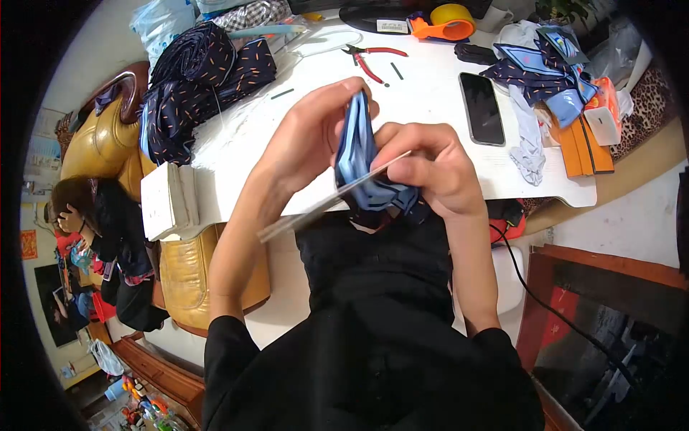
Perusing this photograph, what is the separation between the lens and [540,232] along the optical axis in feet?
3.037

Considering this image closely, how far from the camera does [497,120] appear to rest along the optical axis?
0.340m

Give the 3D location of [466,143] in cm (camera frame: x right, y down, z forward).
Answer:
(20.1, -14.6, 35.4)

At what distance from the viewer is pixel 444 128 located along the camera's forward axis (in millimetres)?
169

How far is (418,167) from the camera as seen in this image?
0.513 ft

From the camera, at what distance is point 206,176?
37.4 cm

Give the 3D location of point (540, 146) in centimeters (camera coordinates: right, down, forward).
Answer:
(38.0, -15.8, 31.9)

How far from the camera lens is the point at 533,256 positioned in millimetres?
1013

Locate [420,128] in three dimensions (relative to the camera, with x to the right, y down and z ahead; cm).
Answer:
(4.9, -7.4, 15.8)

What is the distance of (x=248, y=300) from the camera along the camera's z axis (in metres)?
1.105

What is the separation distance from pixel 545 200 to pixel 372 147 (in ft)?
2.989

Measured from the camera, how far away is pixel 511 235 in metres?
0.604

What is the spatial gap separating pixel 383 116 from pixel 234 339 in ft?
1.394

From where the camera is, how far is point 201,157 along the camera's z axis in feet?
1.219
